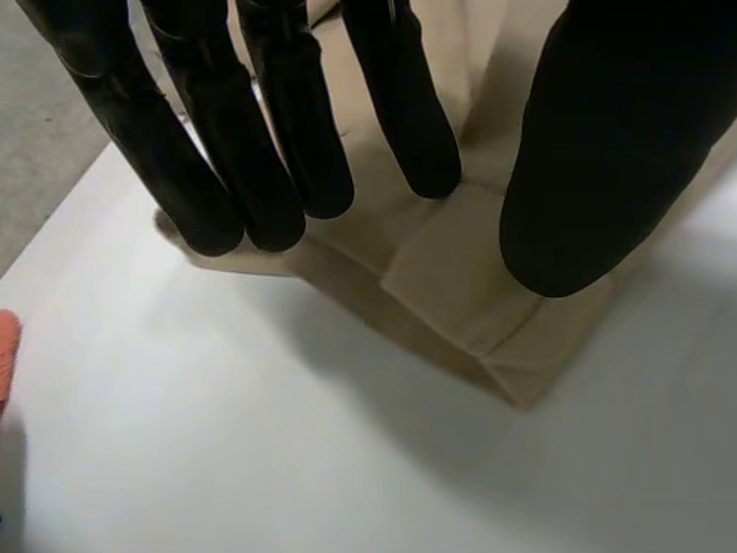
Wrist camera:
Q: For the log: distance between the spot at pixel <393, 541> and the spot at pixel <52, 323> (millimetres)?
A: 289 millimetres
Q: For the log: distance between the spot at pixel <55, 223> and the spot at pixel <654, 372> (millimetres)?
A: 496 millimetres
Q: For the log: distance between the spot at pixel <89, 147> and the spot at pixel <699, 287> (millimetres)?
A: 535 millimetres
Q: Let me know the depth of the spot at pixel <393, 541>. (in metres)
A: 0.127 metres
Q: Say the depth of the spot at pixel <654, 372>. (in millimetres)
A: 117 millimetres
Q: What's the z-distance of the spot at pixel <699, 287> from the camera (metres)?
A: 0.123 metres
